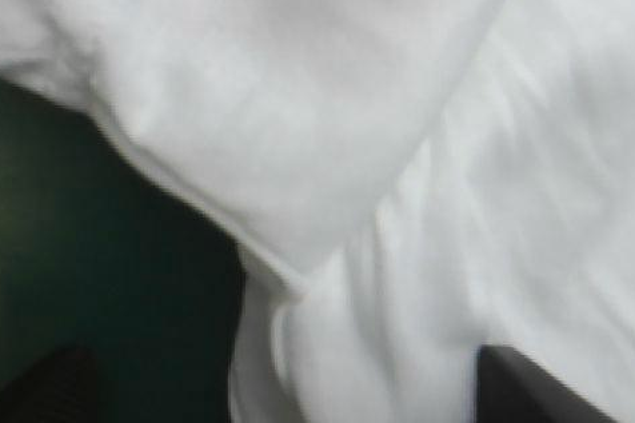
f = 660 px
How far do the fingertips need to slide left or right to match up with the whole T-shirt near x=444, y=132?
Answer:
right 0.024 meters
